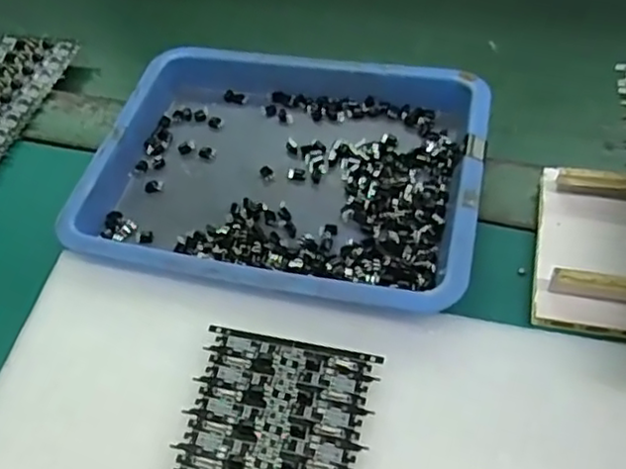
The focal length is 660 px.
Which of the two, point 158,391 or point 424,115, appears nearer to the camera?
point 158,391

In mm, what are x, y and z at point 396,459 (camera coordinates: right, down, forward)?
(34, 93, 277)

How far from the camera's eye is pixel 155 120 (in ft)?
1.384

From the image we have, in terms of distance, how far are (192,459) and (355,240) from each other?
0.452 ft

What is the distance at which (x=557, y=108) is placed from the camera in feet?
1.449

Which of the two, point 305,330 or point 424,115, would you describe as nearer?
point 305,330

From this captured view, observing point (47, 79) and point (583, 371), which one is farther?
point (47, 79)

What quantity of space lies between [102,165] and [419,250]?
0.186m

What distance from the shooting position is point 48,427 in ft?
0.968

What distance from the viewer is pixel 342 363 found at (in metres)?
0.303

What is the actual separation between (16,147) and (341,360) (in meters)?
0.270

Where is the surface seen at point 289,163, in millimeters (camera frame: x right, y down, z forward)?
(-14, -42, 392)

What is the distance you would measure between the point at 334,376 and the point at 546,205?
15.2cm

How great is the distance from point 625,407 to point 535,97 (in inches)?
9.00

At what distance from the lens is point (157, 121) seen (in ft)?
1.392

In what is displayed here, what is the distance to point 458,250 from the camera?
1.066 feet

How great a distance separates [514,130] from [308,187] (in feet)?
0.462

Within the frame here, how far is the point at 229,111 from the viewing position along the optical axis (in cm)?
43.2

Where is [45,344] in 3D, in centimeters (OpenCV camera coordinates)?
(-13.1, 5.4, 31.9)

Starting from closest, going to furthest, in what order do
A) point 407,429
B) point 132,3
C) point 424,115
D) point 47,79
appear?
point 407,429, point 424,115, point 47,79, point 132,3

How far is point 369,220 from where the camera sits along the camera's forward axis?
36.1 centimetres

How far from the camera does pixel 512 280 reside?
343 millimetres

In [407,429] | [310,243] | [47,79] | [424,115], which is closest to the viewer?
[407,429]
